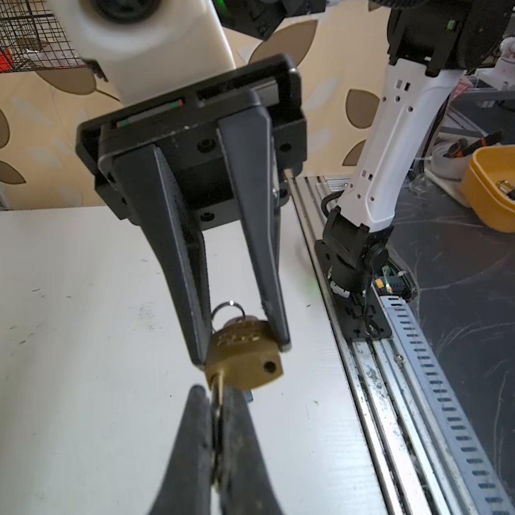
1. Looking at the brass padlock at pixel (244,359), how wide is it? Report lengths in meters. Number only.
0.024
